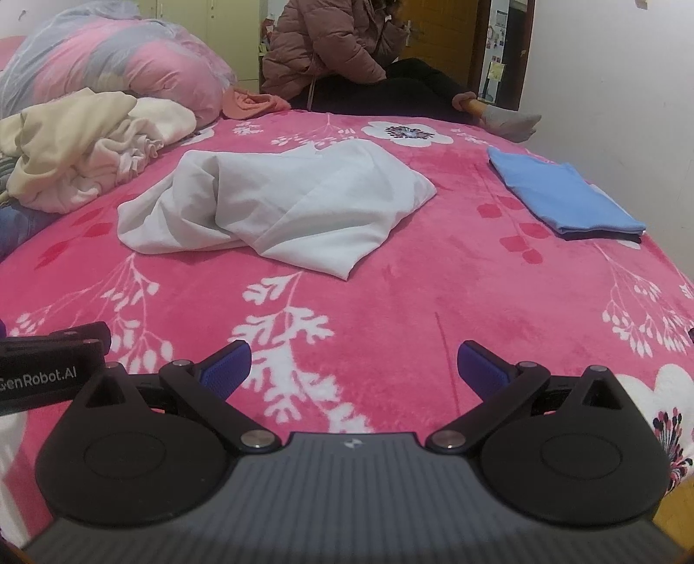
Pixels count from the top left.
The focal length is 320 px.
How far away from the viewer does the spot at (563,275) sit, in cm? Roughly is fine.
32 centimeters
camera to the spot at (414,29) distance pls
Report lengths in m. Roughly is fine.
1.75 meters
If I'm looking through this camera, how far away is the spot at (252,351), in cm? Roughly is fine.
21 centimeters
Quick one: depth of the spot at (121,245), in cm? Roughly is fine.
32 centimeters
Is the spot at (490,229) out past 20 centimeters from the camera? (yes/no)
Yes
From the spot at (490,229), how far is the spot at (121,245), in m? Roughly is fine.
0.47 meters
